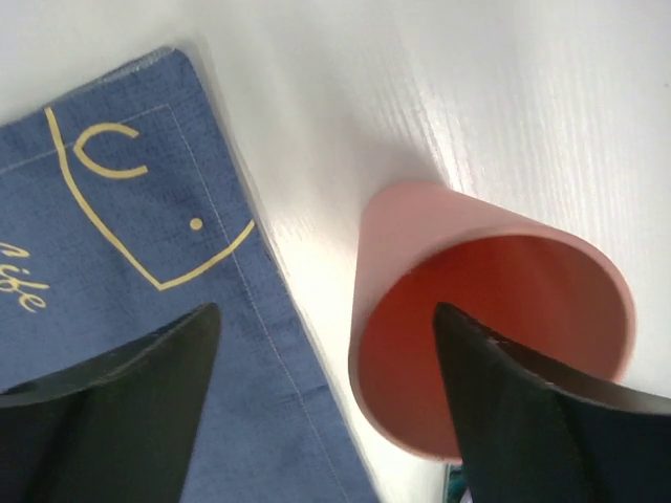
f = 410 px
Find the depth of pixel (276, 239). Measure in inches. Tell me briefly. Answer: Somewhere near 9.4 in.
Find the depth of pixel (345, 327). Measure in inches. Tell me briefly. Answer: Somewhere near 10.3 in.
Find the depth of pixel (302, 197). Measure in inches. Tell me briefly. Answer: Somewhere near 9.1 in.
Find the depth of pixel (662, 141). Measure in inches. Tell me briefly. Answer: Somewhere near 8.9 in.
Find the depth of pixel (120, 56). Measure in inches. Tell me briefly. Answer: Somewhere near 7.9 in.
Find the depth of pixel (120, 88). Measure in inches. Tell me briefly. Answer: Somewhere near 8.1 in.
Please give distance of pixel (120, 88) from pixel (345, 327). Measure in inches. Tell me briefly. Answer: Somewhere around 7.2 in.
